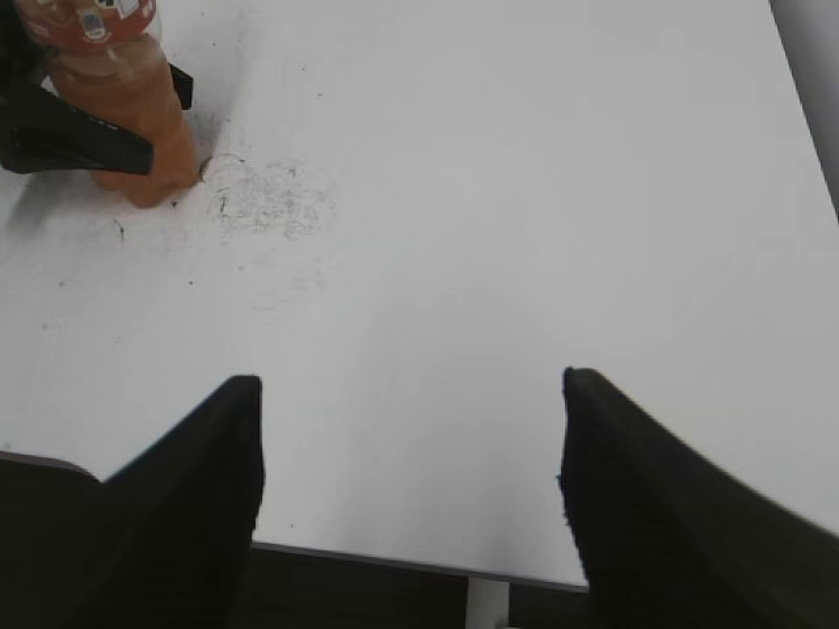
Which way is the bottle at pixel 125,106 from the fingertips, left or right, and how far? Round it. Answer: 14 centimetres left or so.
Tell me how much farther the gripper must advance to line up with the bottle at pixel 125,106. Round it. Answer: 23 centimetres ahead.
